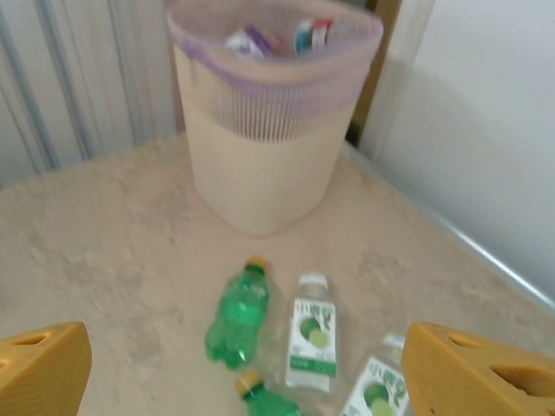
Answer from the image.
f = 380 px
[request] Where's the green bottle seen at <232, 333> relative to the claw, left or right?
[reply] Left.
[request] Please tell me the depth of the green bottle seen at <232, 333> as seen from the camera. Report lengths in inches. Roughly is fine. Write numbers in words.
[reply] Seventeen inches.
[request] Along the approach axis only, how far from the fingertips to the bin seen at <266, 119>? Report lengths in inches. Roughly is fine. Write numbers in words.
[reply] Fifteen inches.
